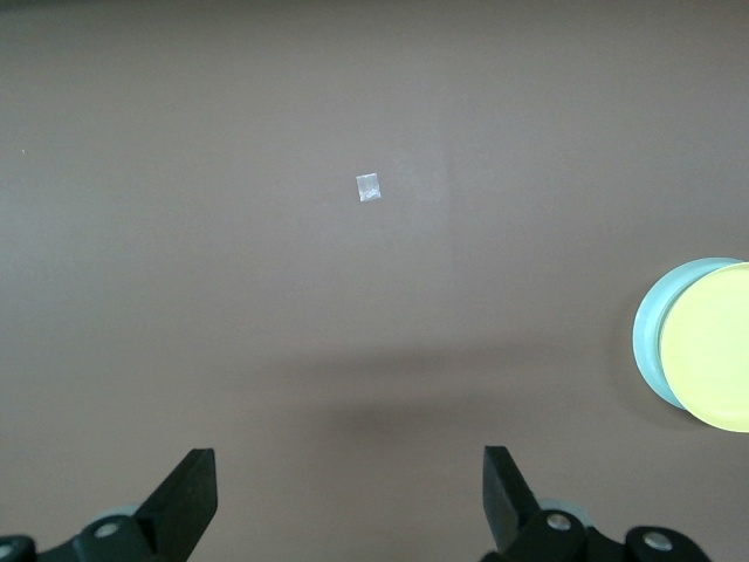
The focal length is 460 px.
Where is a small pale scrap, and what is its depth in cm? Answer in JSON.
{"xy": [368, 184], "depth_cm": 52.3}
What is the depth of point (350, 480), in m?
0.56
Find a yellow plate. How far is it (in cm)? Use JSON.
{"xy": [706, 327], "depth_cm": 46.4}
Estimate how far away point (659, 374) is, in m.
0.50
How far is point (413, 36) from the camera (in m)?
0.51
